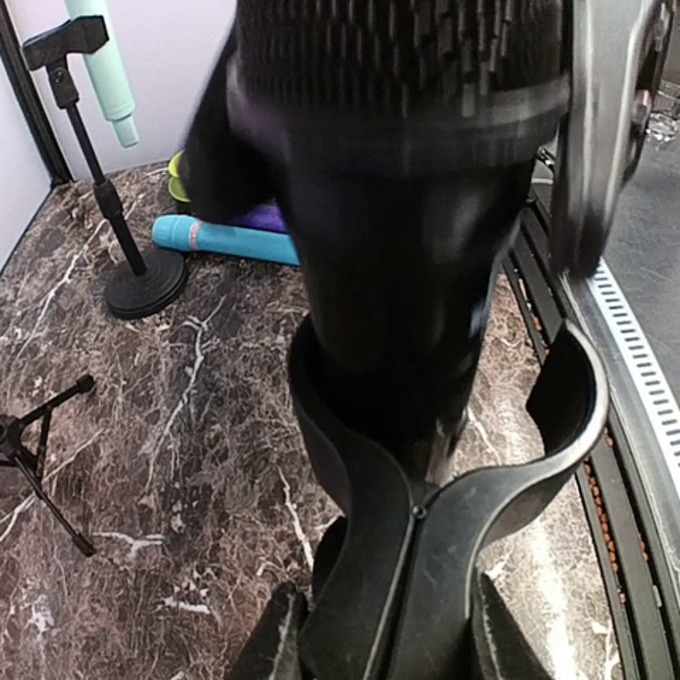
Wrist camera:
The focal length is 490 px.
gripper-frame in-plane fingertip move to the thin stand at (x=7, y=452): Left 31.0 centimeters and down 12.9 centimeters
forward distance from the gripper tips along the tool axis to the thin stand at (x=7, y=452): 19.2 centimeters
